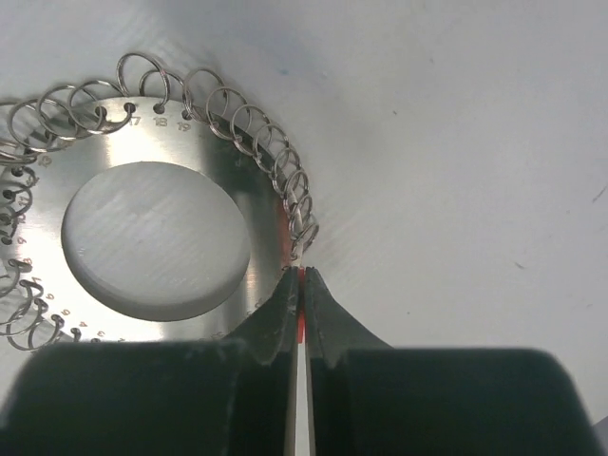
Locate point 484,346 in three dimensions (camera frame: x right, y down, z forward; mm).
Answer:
(143, 90, 292)

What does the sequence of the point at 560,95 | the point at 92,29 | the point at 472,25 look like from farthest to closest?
the point at 560,95
the point at 472,25
the point at 92,29

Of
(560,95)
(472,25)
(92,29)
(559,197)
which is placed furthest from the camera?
(559,197)

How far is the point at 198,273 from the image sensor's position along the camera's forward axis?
0.623ft

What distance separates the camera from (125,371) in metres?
0.032

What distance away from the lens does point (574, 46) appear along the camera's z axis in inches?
7.67

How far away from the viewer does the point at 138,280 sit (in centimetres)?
18.3

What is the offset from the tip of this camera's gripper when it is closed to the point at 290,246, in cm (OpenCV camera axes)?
(-0.6, -1.1, 4.2)

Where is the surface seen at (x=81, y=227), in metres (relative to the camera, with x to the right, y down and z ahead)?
(-0.101, -0.002, 0.166)

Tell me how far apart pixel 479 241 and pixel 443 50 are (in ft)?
0.400

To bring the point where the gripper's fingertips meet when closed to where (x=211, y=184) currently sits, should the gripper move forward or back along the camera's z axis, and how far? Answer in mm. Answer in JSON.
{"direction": "forward", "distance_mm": 24}

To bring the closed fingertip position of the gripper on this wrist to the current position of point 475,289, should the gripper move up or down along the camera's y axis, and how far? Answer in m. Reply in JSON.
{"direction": "down", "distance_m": 0.022}

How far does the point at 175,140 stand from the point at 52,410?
0.147 metres

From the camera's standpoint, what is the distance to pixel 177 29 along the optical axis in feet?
0.483

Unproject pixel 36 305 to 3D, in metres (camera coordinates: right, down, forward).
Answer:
(-0.129, 0.035, 0.177)

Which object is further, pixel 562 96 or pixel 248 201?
pixel 562 96

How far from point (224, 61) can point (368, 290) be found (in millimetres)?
153

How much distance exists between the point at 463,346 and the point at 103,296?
0.823 ft

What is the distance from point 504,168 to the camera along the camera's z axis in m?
0.219

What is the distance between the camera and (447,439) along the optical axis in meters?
0.029

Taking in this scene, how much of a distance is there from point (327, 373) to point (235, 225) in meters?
0.148

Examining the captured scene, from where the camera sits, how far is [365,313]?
242 mm

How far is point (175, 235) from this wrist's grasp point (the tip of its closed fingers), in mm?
69

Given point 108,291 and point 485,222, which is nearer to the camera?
point 108,291

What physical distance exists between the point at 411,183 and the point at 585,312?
0.733ft

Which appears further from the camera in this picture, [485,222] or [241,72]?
[485,222]

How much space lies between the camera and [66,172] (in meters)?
0.156
